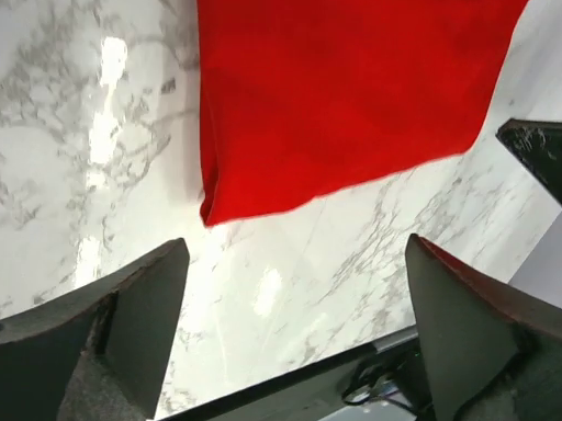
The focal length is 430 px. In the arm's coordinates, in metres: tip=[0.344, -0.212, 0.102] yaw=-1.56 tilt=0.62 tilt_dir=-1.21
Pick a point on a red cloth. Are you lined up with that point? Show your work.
Red cloth: pixel (355, 42)
Where the gripper would land if it went straight down: (189, 130)
Error right in the picture ≈ 0.086 m
Error up in the picture ≈ 0.031 m
Picture right, in the arm's axes = (cos(yaw), sin(yaw)) = (cos(-1.56), sin(-1.56)) = (0.011, -1.000)
Picture up, in the arm's axes = (-sin(yaw), cos(yaw)) = (1.000, 0.011)
Move = error right × picture right + error up × picture up = 0.086 × (0.011, -1.000) + 0.031 × (1.000, 0.011) = (0.032, -0.086) m
Goal = tip + move = (0.344, -0.212) + (0.032, -0.086) = (0.376, -0.298) m
Length of the move = √(0.032² + (-0.086)²) = 0.092 m
Lined up (within 0.02 m)? 0.092 ≥ 0.02, so no
